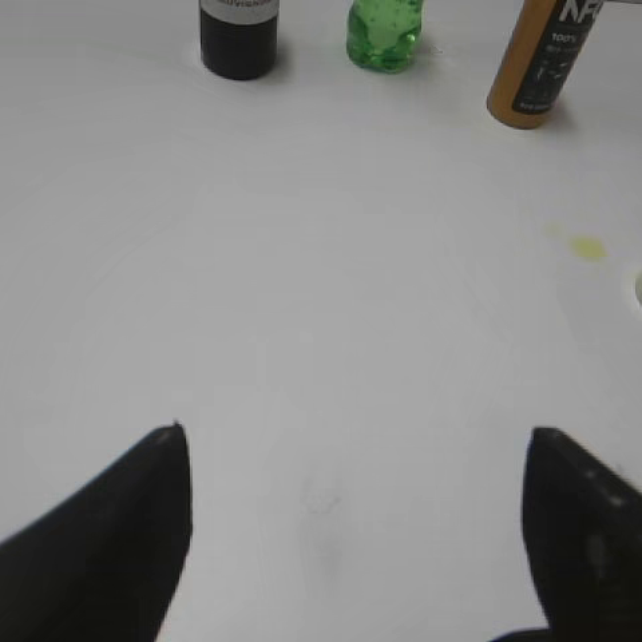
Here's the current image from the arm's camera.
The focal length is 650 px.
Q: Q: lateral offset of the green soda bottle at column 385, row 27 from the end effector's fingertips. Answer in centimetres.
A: 2.5 centimetres right
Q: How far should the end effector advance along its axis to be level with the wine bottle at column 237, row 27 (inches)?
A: around 15.9 inches
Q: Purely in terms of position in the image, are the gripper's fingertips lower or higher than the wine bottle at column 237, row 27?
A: lower
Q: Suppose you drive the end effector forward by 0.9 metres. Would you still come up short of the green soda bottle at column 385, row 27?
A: no
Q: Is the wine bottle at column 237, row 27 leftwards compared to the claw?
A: yes
